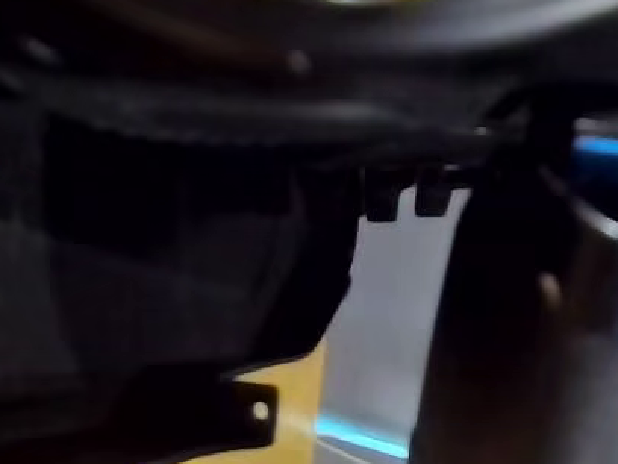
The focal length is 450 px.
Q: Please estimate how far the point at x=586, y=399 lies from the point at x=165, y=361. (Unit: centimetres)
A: 13.8 centimeters.
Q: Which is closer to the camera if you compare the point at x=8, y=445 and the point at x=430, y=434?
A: The point at x=430, y=434.
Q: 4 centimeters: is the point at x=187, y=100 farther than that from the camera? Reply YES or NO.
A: YES.
